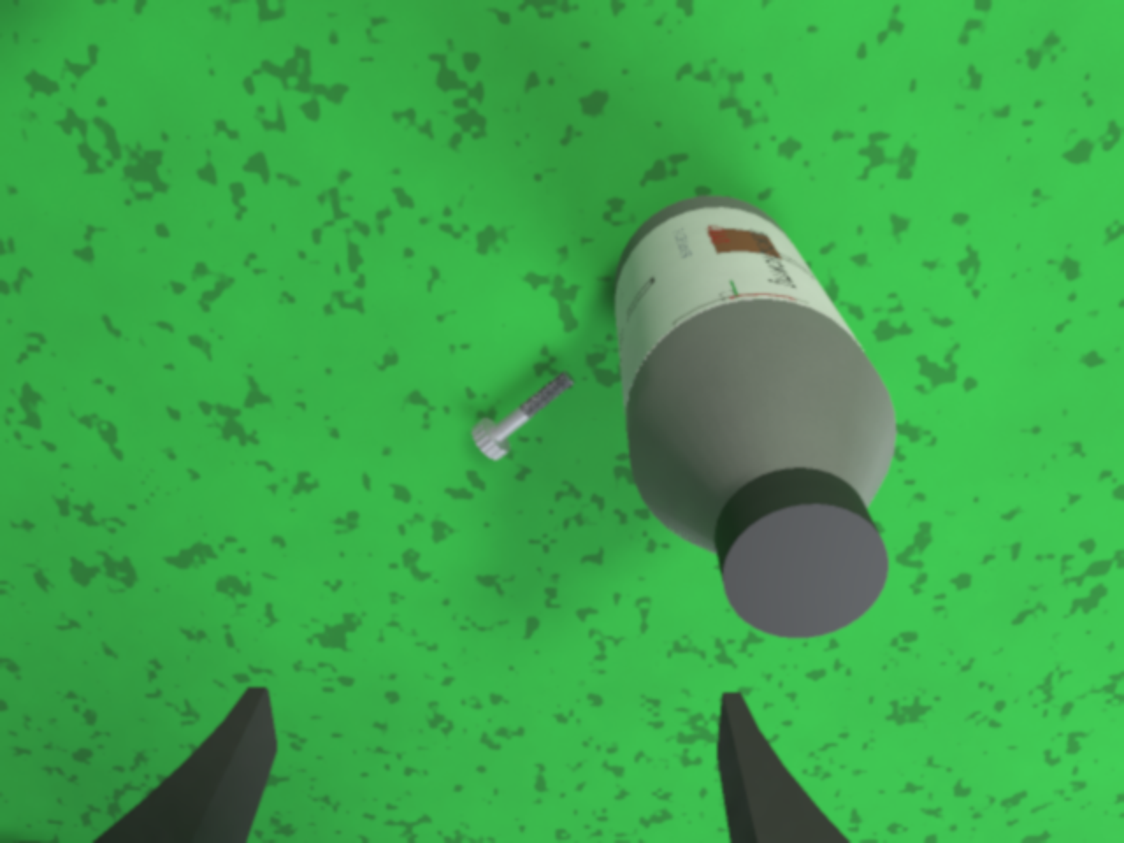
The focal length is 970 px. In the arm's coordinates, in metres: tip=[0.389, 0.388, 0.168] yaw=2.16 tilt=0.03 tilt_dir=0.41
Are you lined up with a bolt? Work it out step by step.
Bolt: pixel (517, 418)
Going straight down, the gripper lands at: (544, 260)
Error right in the picture ≈ -0.010 m
Error up in the picture ≈ -0.052 m
Picture right, in the arm's axes = (cos(yaw), sin(yaw)) = (cos(2.16), sin(2.16)) = (-0.556, 0.831)
Picture up, in the arm's axes = (-sin(yaw), cos(yaw)) = (-0.831, -0.556)
Move = error right * picture right + error up * picture up = -0.010 * (-0.556, 0.831) + (-0.052) * (-0.831, -0.556) = (0.049, 0.021) m
Goal = tip + move = (0.389, 0.388) + (0.049, 0.021) = (0.438, 0.409) m
Distance to move = sqrt(0.049^2 + 0.021^2) = 0.053 m
Lined up (within 0.02 m)? 0.053 >= 0.02, so no
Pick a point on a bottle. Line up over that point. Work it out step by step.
Bottle: pixel (752, 415)
Going straight down, the gripper lands at: (544, 260)
Error right in the picture ≈ 0.046 m
Error up in the picture ≈ 0.009 m, ignoring height (the point only appears below the landing spot because of the viewpoint)
Picture right, in the arm's axes = (cos(yaw), sin(yaw)) = (cos(2.16), sin(2.16)) = (-0.556, 0.831)
Picture up, in the arm's axes = (-sin(yaw), cos(yaw)) = (-0.831, -0.556)
Move = error right * picture right + error up * picture up = 0.046 * (-0.556, 0.831) + 0.009 * (-0.831, -0.556) = (-0.033, 0.033) m
Goal = tip + move = (0.389, 0.388) + (-0.033, 0.033) = (0.356, 0.421) m
Distance to move = sqrt((-0.033)^2 + 0.033^2) = 0.047 m
Lined up already (within 0.02 m)? 0.047 >= 0.02, so no
